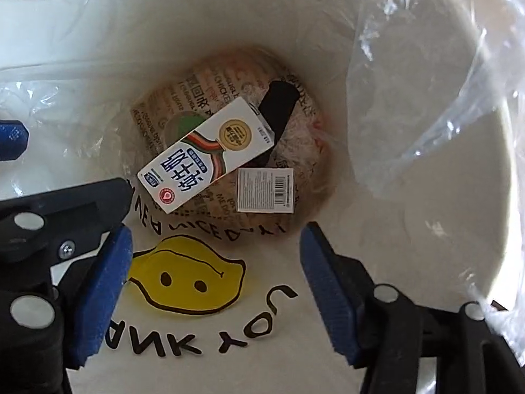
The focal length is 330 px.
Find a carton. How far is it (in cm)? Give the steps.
Pixel: (202, 154)
Edge pixels: (189, 132), (221, 177)
Size in pixels = √((221 − 189)² + (177 − 132)²) = 55 px
True size ≈ 4.6 cm
Depth = focal length × true size ÷ size in pixels = 330 × 4.6 ÷ 55 = 27.6 cm
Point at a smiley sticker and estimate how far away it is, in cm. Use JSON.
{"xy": [188, 281], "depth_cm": 23.9}
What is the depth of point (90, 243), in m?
0.09
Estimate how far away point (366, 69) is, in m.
0.07
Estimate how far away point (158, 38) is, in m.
0.26
